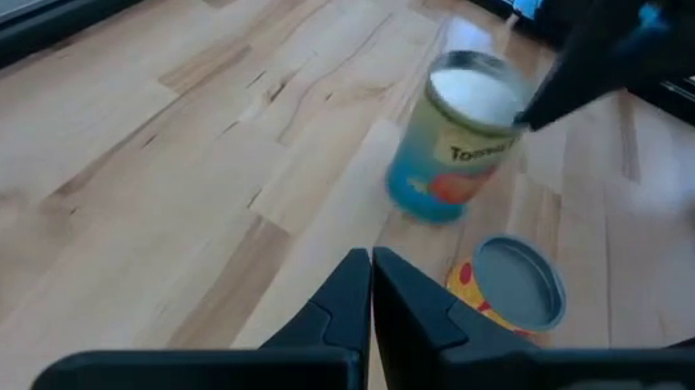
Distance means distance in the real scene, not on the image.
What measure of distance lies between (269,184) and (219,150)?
4.2 centimetres

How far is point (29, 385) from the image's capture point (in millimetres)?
175

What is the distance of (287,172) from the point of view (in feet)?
0.963

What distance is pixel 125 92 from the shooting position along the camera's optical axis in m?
0.288

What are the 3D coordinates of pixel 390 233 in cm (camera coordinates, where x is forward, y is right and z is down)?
(29.2, 2.9, 2.7)

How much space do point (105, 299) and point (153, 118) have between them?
13.2 cm

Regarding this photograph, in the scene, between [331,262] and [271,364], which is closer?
[271,364]

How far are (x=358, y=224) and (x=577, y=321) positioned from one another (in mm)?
169

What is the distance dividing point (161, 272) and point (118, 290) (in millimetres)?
22

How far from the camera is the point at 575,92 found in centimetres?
22.0

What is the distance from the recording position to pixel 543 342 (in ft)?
0.917

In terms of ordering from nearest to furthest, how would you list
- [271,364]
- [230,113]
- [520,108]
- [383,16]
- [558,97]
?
[271,364] < [558,97] < [520,108] < [230,113] < [383,16]

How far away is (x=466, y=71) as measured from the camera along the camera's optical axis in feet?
0.828

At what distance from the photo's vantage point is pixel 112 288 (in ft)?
0.688

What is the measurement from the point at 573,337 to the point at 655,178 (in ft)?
0.864

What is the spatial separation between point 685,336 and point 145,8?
19.85 inches

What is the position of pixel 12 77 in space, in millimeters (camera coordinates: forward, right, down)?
(265, -221, -78)

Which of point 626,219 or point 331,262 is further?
point 626,219

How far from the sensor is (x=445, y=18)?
0.522 metres

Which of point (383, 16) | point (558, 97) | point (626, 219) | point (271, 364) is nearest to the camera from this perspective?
point (271, 364)

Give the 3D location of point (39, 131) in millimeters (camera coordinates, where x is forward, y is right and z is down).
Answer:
(248, -189, -39)

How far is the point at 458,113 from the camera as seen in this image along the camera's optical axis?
23.5 centimetres

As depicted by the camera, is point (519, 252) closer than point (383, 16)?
Yes
